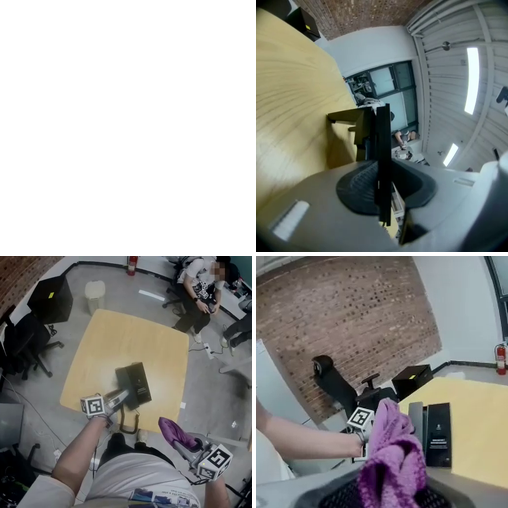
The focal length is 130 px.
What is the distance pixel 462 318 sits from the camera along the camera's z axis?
1852 mm

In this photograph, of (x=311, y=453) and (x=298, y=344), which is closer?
(x=311, y=453)

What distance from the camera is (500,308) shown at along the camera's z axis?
1.44 m

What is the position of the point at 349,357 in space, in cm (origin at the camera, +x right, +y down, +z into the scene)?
(-43.4, -34.2, 181.9)

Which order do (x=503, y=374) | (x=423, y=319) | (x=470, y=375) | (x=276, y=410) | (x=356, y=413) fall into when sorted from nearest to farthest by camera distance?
(x=356, y=413), (x=276, y=410), (x=503, y=374), (x=470, y=375), (x=423, y=319)

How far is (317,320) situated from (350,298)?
53.7cm

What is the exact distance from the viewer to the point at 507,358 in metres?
1.48

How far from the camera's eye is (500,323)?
1.50m

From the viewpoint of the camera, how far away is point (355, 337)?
1814 millimetres

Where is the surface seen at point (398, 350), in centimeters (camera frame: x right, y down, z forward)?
(25.0, -49.5, 211.8)

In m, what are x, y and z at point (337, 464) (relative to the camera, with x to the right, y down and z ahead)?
(-0.518, 0.923, 1.318)

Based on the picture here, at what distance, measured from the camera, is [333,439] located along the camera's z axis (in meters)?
0.33

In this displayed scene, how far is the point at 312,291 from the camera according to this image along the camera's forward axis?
148.0 cm

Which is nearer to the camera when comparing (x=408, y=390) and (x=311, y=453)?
(x=311, y=453)

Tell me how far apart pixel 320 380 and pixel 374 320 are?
1.24 m

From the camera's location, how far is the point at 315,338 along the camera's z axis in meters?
1.59

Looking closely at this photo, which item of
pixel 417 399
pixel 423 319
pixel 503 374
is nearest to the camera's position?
pixel 417 399

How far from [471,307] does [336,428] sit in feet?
8.63

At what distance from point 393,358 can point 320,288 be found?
141.3 cm

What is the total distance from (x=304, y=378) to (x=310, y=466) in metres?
1.04

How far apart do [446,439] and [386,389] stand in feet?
4.24

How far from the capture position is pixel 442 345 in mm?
2440

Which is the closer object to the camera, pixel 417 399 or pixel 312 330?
pixel 417 399
